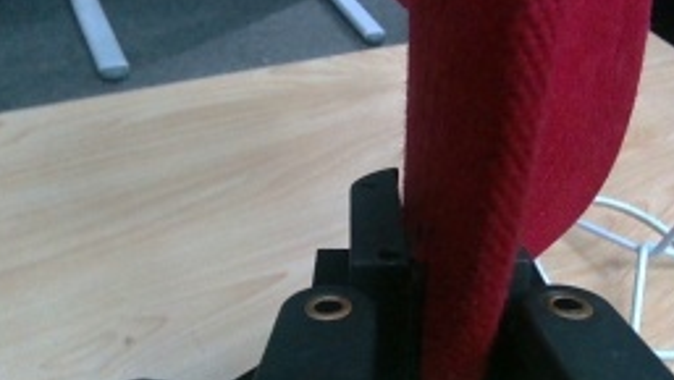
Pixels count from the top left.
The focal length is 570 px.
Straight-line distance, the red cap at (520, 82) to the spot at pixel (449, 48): 9 mm.
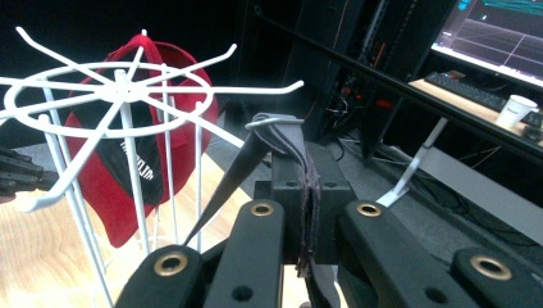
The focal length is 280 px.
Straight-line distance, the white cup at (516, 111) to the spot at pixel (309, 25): 947 mm.
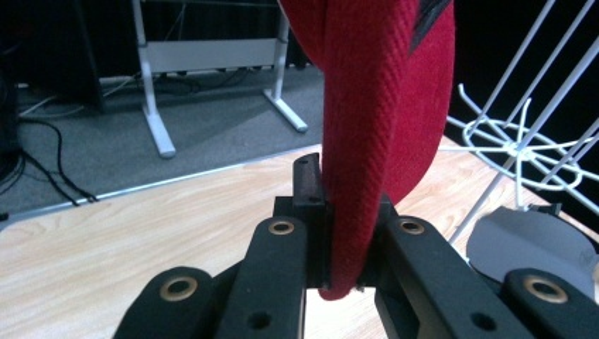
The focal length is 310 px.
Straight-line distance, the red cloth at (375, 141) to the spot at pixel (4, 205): 1481 mm.
